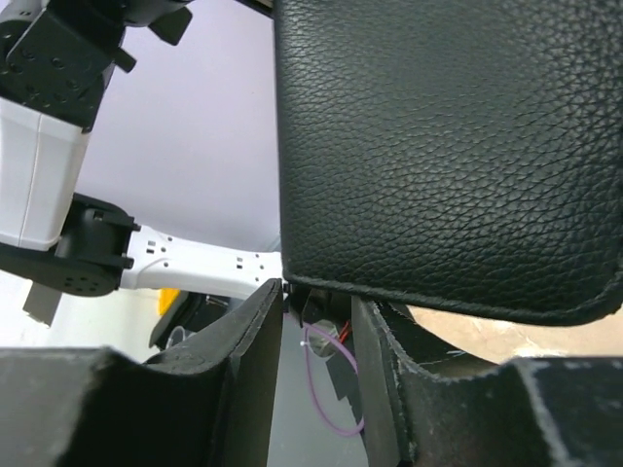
From the camera, how far is pixel x=398, y=256? A rough figure will do. Spell it out.
four inches
depth check: pixel x=158, y=330 vs pixel x=268, y=26, which is farther
pixel x=158, y=330
Of pixel x=416, y=196 and pixel x=113, y=243, which has the smaller depth?
pixel x=416, y=196
Quick one: pixel x=297, y=18 or pixel x=258, y=64, which is farther out from the camera?
pixel x=258, y=64
Q: distance between pixel x=416, y=196 and pixel x=258, y=64? A rough figure will do. Spell it out.
twenty-three inches
